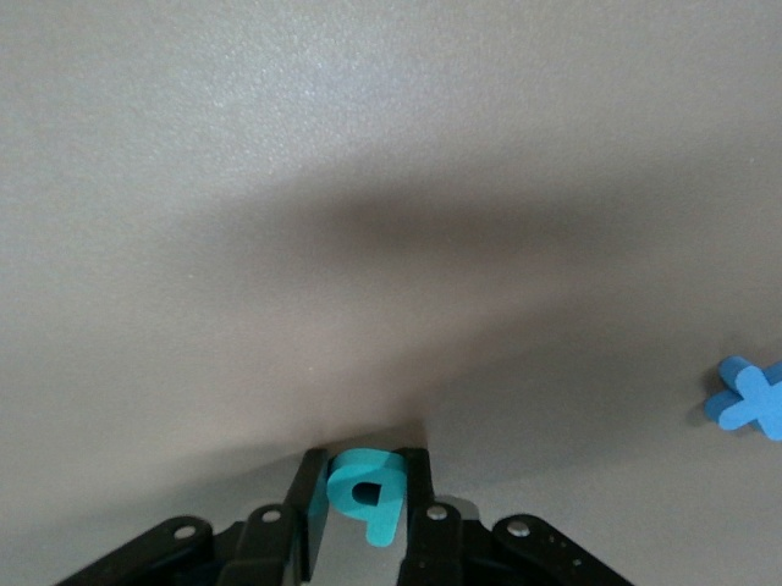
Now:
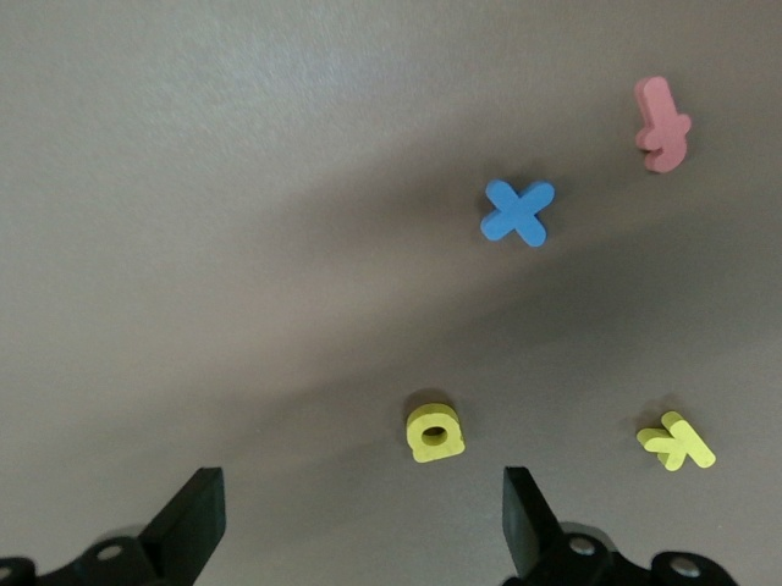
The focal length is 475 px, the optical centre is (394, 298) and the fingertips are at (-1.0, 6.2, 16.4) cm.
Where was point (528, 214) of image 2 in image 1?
[777, 404]
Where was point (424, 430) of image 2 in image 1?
out of view
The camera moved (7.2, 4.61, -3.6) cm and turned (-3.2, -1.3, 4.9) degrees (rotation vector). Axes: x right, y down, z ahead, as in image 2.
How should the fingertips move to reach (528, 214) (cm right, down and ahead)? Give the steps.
In image 1: (777, 404)
Lens distortion: small
With the camera's turn undone = (777, 404) rotated by (3.2, 1.3, -4.9) degrees = (798, 345)
Disparity in x = 798 − 528 = 270 px
Pixels from centre = 798 − 394 = 404 px
Depth = (focal length × move right − pixels from centre × move ahead) ÷ disparity = (475 × 7.2 − 404 × (-3.6)) ÷ 270 = (3420 − (-1454.4)) ÷ 270 = 4874.4 ÷ 270 = 18.1 cm
Right of the camera = (x − centre x) × depth ÷ focal length = (528 − 394) × 18.1 ÷ 475 = 5.1 cm
Down from the camera = (y − centre y) × depth ÷ focal length = (214 − 298) × 18.1 ÷ 475 = -3.2 cm
Offset = (right, down, depth) − fingertips = (5.1, -3.2, 18.1) − (-1.0, 6.2, 16.4) = (6.1, -9.4, 1.7) cm
Would the fingertips close on that exact spot? no
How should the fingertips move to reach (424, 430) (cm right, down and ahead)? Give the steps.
In image 1: out of view, so can't triangulate
Depth ≈ 21.1 cm
Right of the camera = (x − centre x) × depth ÷ focal length = (424 − 394) × 21.1 ÷ 475 = 1.3 cm
Down from the camera = (y − centre y) × depth ÷ focal length = (430 − 298) × 21.1 ÷ 475 = 5.9 cm
Offset = (right, down, depth) − fingertips = (1.3, 5.9, 21.1) − (-1.0, 6.2, 16.4) = (2.3, -0.3, 4.7) cm
Would the fingertips close on that exact spot? no
